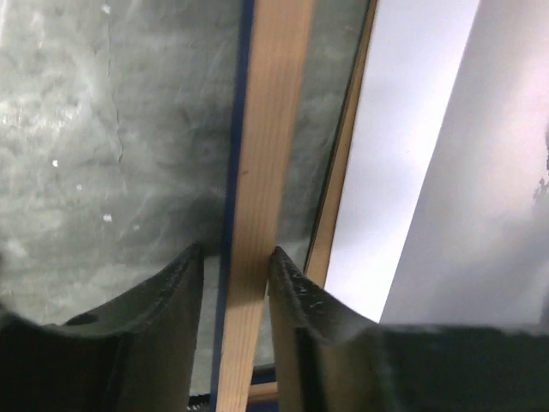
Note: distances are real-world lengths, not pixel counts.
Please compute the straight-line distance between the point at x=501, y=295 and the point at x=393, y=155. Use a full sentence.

In the real scene, the point at x=501, y=295 and the point at x=393, y=155 are separated by 5.3 in, point to point.

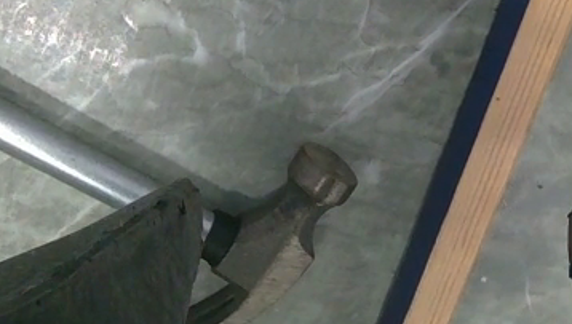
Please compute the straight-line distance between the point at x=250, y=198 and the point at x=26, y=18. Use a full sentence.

In the real scene, the point at x=250, y=198 and the point at x=26, y=18 are separated by 3.2 in, point to point.

